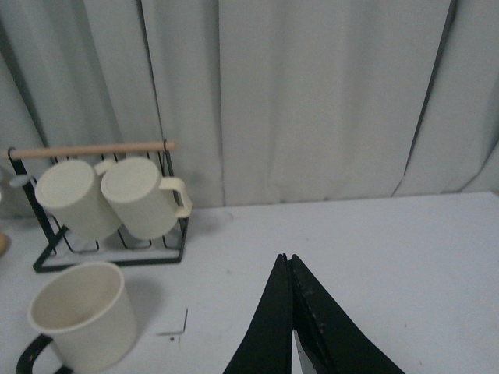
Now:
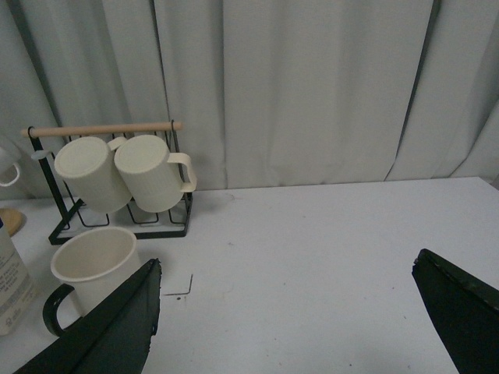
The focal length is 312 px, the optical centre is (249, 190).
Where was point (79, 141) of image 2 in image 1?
[63, 166]
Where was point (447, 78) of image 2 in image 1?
[461, 90]
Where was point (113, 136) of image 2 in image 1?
[102, 157]
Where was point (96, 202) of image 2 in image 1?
[83, 229]
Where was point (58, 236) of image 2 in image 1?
[44, 264]
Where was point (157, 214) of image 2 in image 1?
[149, 240]
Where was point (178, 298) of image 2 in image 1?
[172, 338]
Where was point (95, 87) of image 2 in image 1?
[81, 103]
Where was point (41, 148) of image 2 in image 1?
[24, 170]
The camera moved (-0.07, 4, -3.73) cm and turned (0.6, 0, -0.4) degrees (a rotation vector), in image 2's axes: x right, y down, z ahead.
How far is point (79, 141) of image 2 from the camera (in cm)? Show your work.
Match in image 1: (63, 166)
Lens distortion: small
With the camera's turn undone = (63, 166) rotated by (-0.6, 0, 0.4) degrees = (63, 168)
Disparity in y = 168 - 141 = 27 px
Pixels from centre = 168 - 190 = -22 px
Depth = (focal length * move down - pixels from centre * move ahead) / disparity = (312 * 4 - (-22) * (-3.73)) / 27 = (1248 - 82.06) / 27 = 1165.94 / 27 = 43.2 cm
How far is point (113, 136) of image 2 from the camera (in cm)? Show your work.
Match in image 1: (102, 157)
Lens distortion: small
With the camera's turn undone = (102, 157) rotated by (-0.6, 0, 0.4) degrees = (102, 159)
Disparity in y = 159 - 136 = 23 px
Pixels from centre = 159 - 190 = -31 px
Depth = (focal length * move down - pixels from centre * move ahead) / disparity = (312 * 4 - (-31) * (-3.73)) / 23 = (1248 - 115.63) / 23 = 1132.37 / 23 = 49.2 cm
